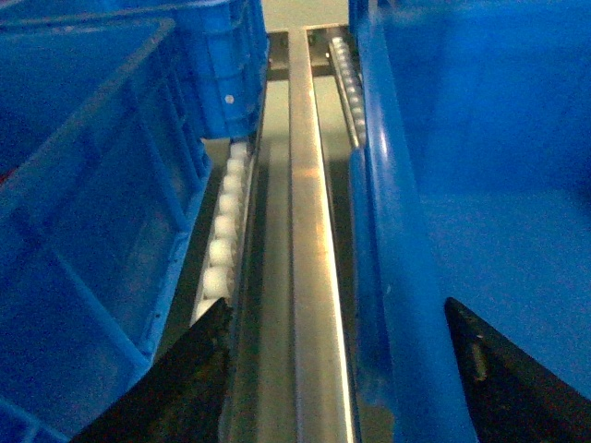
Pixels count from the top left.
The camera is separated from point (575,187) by 33 cm.
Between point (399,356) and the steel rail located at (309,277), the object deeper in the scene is the steel rail located at (309,277).
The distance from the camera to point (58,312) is 19 cm.
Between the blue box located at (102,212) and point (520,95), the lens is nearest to the blue box located at (102,212).
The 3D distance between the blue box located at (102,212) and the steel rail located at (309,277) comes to 16 cm.
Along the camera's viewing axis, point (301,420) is 23 cm out.
